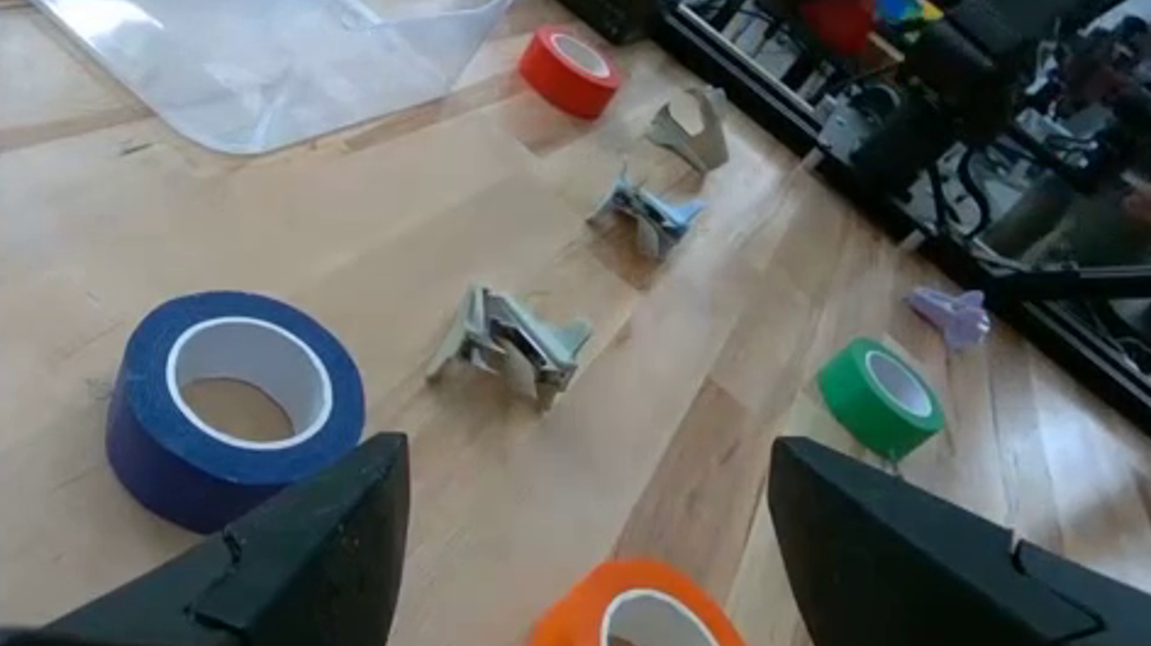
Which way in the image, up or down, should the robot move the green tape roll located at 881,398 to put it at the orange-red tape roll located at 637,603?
down
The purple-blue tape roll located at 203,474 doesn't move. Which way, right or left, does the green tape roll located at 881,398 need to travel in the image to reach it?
left
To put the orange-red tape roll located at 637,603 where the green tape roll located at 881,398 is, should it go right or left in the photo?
right
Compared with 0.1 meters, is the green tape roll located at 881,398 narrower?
yes
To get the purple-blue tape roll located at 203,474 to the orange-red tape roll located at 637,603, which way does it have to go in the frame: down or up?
down
